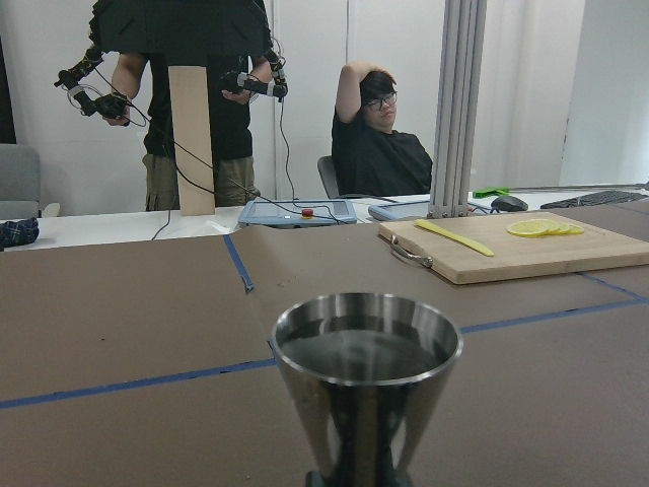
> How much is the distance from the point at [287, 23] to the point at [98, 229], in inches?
69.8 inches
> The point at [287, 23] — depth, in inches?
98.1 inches
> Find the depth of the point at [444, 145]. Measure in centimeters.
80.0 centimeters
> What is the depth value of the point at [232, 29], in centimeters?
122.2 centimeters
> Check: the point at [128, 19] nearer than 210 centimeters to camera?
Yes
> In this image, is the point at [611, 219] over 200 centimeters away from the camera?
No
